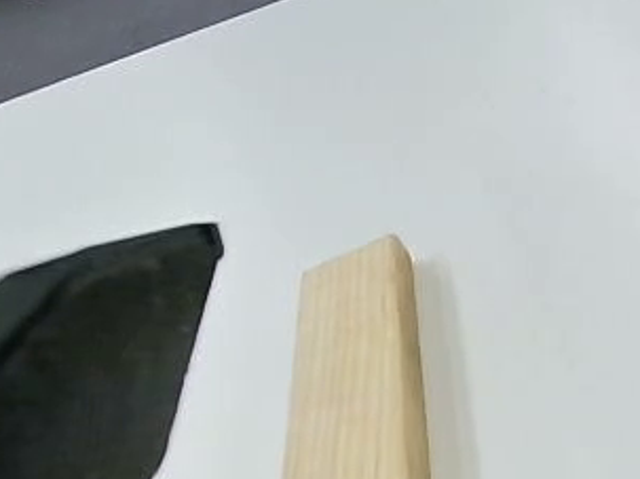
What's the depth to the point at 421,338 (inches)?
roughly 8.5 in
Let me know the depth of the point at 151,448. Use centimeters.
roughly 8.2 cm
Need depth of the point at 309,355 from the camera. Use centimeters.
roughly 21.8 cm
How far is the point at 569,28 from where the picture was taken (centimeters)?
roughly 31.0 cm
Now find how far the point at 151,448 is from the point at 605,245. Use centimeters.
roughly 17.8 cm
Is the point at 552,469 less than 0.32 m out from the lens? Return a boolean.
true
